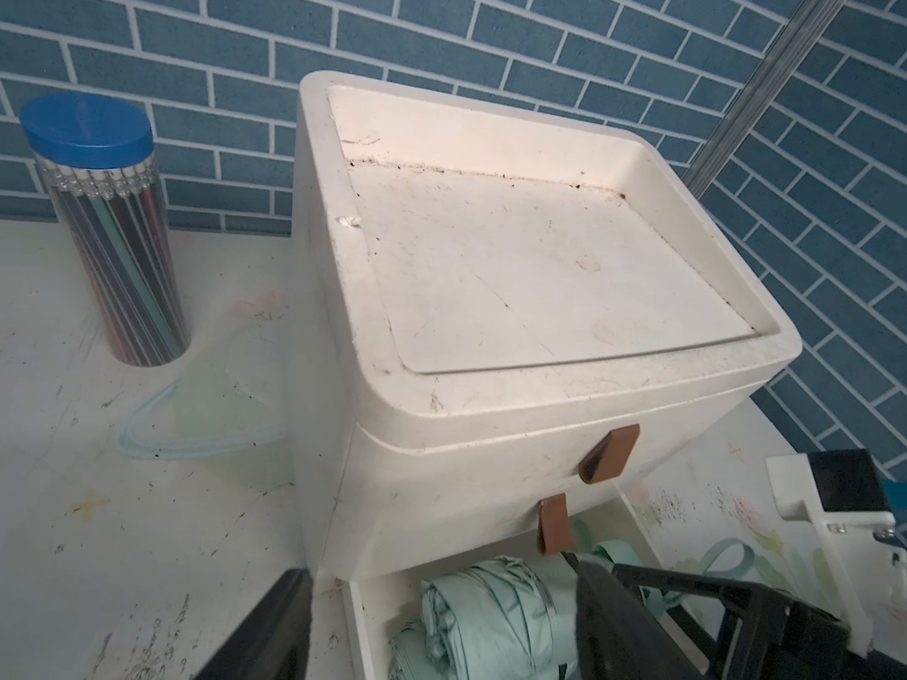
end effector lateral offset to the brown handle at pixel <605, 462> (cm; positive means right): 8
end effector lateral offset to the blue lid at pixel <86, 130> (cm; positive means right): -22
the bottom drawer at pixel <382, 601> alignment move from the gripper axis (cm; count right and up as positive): [-4, -22]
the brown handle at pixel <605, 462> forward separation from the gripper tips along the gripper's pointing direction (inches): 4
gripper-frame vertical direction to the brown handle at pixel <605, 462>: down
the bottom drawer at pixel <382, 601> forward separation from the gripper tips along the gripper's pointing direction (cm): 14
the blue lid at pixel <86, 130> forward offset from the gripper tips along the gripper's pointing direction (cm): 23
